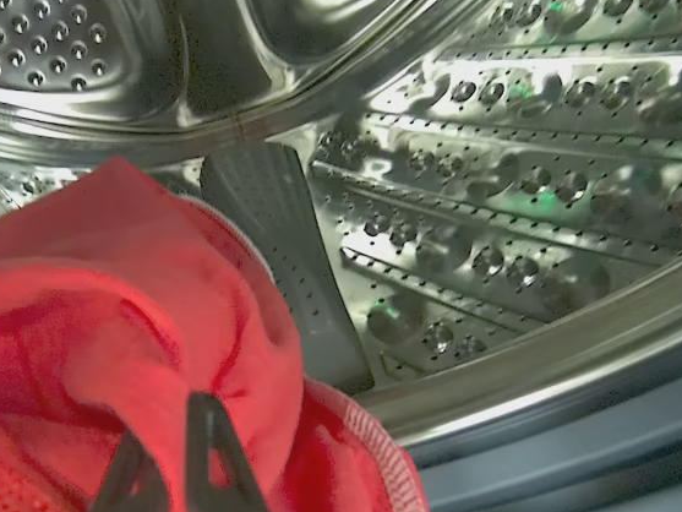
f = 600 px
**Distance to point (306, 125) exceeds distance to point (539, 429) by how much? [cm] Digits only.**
20.2

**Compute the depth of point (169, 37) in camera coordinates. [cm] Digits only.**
33.1

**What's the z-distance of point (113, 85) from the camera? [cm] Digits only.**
34.5

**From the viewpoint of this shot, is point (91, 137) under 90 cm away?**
yep

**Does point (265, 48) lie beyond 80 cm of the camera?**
nope

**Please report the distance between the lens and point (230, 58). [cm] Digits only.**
34.7

